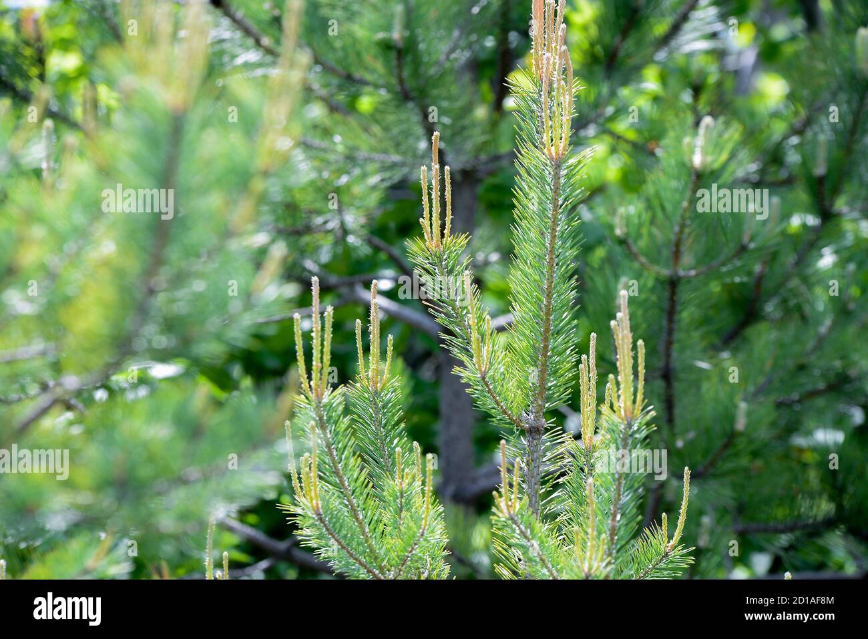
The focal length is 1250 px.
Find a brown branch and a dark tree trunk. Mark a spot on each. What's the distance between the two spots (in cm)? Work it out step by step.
Brown branch: at (276, 546), depth ≈ 239.2 cm
Dark tree trunk: at (454, 384), depth ≈ 265.5 cm
Difference across the image ≈ 45.3 cm
Depth difference = 265.5 − 239.2 = 26.3 cm
Straight-line distance = √(difference across the image² + depth difference²) = √(45.3² + 26.3²) = 52.4 cm
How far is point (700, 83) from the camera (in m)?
2.74
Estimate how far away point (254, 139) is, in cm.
123.6
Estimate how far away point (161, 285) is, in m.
1.23
